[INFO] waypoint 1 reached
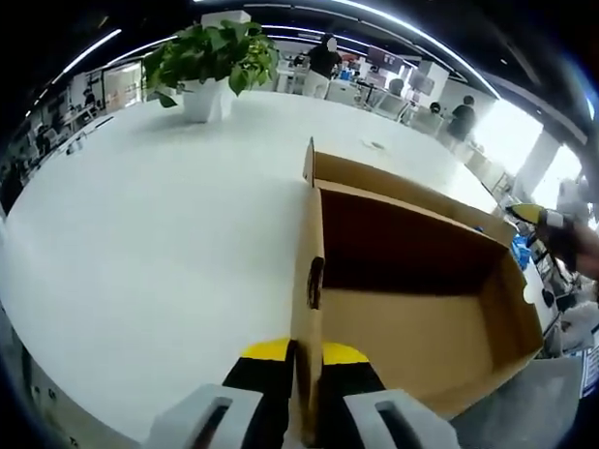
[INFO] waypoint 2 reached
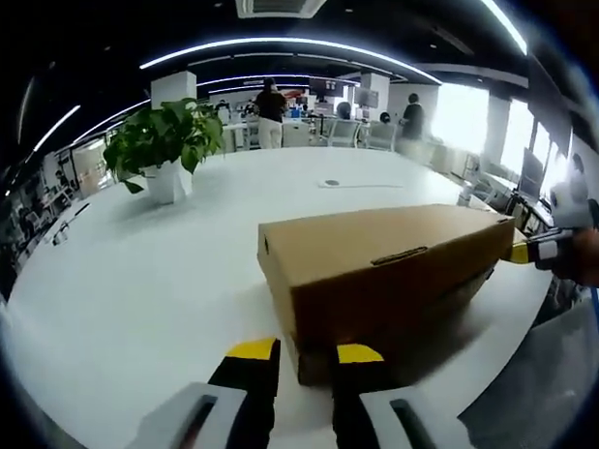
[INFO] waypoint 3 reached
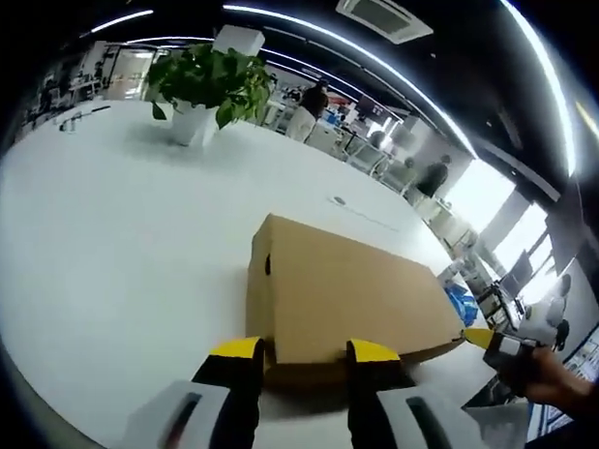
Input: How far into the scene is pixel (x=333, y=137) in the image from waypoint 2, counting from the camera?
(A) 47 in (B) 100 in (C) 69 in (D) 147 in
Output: (B)
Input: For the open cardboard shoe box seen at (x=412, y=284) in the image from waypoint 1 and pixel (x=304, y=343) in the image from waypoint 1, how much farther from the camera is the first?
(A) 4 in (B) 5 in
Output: (A)
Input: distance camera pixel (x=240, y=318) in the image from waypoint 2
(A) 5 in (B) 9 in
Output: (B)
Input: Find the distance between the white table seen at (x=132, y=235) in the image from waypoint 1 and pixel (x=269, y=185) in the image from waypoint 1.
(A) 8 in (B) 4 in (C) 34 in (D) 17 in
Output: (A)
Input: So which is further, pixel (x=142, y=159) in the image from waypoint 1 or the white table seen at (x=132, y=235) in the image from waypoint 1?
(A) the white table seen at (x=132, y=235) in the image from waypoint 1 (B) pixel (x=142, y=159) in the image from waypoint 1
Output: (B)
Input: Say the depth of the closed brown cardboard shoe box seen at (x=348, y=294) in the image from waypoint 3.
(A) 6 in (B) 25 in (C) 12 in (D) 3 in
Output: (A)
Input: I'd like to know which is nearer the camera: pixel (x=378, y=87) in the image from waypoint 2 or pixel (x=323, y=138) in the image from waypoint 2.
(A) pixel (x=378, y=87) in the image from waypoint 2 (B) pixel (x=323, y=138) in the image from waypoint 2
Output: (B)
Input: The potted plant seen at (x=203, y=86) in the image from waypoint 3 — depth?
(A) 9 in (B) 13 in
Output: (B)
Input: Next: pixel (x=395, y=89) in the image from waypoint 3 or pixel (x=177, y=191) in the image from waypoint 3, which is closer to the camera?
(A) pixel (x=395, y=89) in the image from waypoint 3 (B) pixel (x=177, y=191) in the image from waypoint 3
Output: (B)
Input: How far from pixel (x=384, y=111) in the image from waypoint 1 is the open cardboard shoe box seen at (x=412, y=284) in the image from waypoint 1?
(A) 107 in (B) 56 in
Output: (A)
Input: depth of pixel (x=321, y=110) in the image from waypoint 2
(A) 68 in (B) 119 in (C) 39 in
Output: (B)
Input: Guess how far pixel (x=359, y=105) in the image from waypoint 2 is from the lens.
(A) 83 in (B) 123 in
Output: (B)
